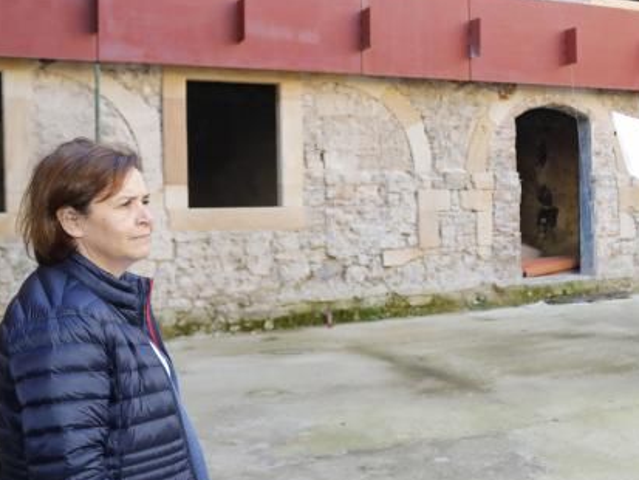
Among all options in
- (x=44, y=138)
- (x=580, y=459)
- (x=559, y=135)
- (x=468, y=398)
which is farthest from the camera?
(x=559, y=135)

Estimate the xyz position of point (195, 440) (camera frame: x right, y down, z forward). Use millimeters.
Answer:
(-283, 480, 2166)

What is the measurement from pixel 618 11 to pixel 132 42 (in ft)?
19.9

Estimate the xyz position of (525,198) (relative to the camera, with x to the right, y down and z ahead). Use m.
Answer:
(3.59, -0.71, 14.42)

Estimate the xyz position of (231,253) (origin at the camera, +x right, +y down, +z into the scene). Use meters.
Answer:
(-0.89, 0.13, 9.49)

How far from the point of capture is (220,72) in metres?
9.44

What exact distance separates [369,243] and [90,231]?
7.95 metres

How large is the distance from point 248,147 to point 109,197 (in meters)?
12.3

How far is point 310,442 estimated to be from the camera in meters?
5.17

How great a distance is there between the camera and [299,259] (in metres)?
9.72

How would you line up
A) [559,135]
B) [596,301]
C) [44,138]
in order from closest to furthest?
[44,138]
[596,301]
[559,135]

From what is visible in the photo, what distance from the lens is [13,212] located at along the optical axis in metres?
8.92

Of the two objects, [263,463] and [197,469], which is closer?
[197,469]

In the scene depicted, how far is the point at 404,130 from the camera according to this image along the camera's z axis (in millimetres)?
10022

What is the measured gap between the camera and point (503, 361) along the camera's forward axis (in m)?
7.22

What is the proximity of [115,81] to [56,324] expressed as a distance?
7.58m

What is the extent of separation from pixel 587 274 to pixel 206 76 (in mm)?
5497

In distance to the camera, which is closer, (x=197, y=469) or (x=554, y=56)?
(x=197, y=469)

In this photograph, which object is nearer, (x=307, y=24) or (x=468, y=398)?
(x=468, y=398)

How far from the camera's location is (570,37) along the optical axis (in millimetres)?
10409

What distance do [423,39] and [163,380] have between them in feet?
27.7

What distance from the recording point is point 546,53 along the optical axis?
1037 cm

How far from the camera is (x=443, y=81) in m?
10.1
